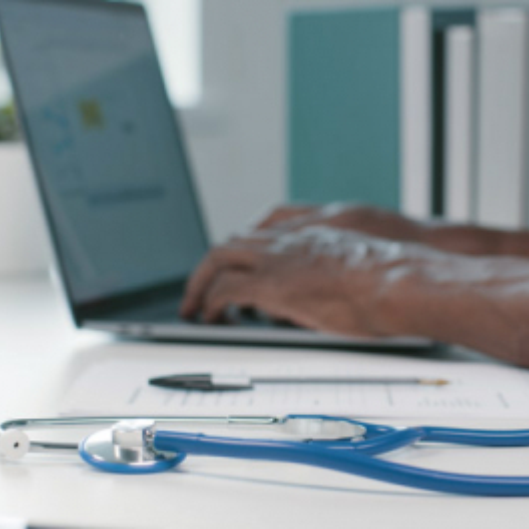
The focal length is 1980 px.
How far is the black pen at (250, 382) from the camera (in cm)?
125.5
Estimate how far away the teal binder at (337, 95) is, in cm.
191.5
